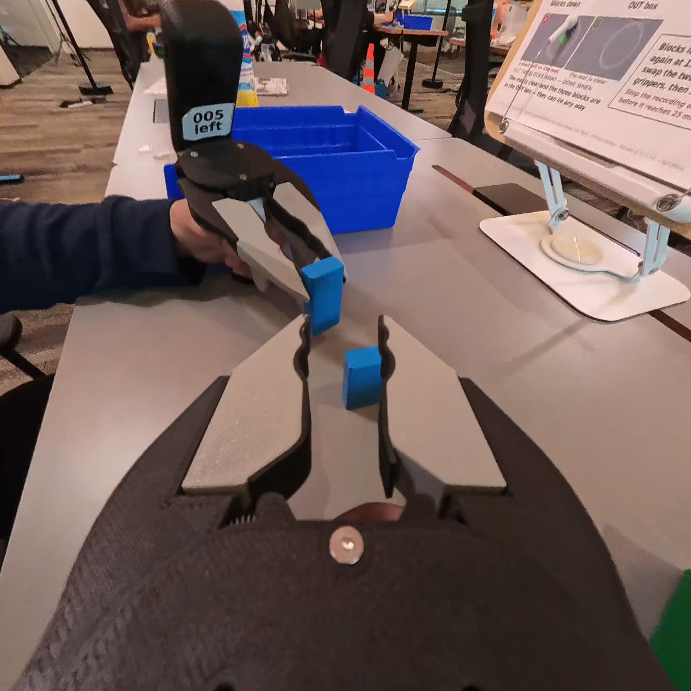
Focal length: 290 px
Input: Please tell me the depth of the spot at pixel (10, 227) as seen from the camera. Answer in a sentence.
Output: It's 10.3 inches away.
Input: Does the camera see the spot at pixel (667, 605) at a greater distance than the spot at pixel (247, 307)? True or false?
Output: False
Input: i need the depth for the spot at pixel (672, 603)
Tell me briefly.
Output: About 6.4 inches from the camera.
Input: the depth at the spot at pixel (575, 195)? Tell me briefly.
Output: About 92.4 inches from the camera.
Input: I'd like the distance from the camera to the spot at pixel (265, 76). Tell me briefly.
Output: Somewhere near 45.0 inches.
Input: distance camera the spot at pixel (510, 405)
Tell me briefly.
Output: 9.6 inches or so.
